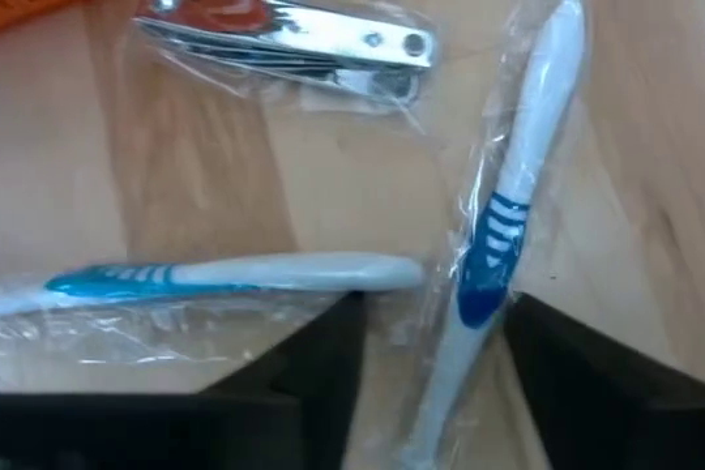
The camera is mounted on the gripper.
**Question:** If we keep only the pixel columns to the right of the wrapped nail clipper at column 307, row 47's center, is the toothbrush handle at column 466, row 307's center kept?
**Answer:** Yes.

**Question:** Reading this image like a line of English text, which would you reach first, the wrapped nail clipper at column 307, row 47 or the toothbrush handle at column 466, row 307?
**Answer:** The wrapped nail clipper.

